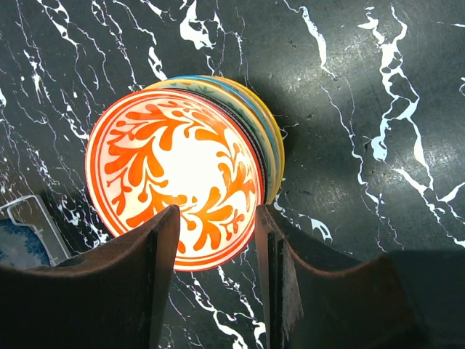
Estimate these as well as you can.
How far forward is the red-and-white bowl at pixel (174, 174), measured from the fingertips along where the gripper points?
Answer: Close to 0.057 meters.
